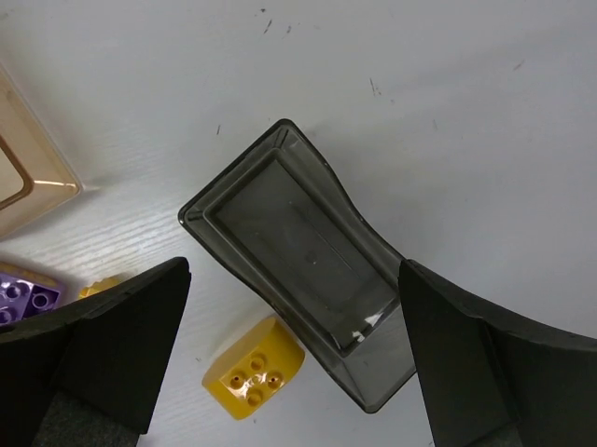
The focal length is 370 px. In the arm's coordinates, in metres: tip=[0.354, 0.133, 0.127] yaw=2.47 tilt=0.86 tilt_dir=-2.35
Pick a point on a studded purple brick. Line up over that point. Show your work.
Studded purple brick: at (30, 293)
Spot straight below the gripper: (281, 244)
Gap right in the picture ≈ -0.153 m
Gap up in the picture ≈ -0.027 m
Picture right, in the arm's axes = (cos(yaw), sin(yaw)) = (cos(2.47), sin(2.47)) = (-0.783, 0.622)
Picture up, in the arm's axes = (-sin(yaw), cos(yaw)) = (-0.622, -0.783)
Move = gap right · picture right + gap up · picture up = -0.153 · (-0.783, 0.622) + (-0.027) · (-0.622, -0.783) = (0.137, -0.074) m
New position = tip + move = (0.354, 0.133) + (0.137, -0.074) = (0.491, 0.059) m
Distance to move = √(0.137² + (-0.074)²) = 0.156 m
Already lined up (within 0.02 m)? 0.156 ≥ 0.02, so no
